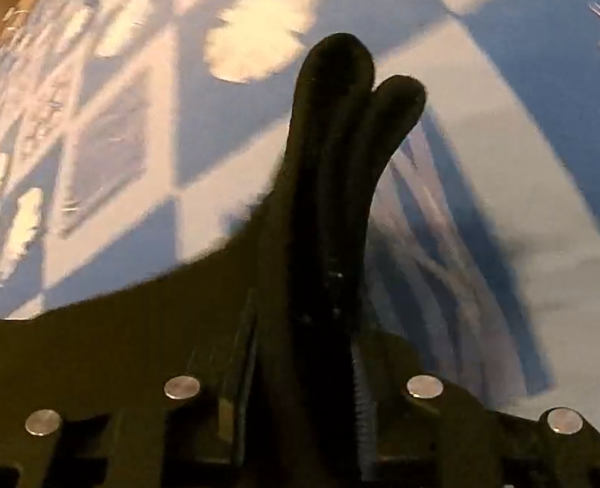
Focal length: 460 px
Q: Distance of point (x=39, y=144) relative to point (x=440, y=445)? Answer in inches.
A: 28.8
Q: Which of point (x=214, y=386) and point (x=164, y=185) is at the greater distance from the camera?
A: point (x=164, y=185)
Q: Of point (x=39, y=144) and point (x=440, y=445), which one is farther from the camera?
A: point (x=39, y=144)
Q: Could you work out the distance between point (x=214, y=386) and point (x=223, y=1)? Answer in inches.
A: 16.7
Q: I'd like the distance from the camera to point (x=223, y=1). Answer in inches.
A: 16.1
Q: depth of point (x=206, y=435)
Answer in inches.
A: 2.8
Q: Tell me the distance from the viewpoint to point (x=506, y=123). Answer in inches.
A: 7.8
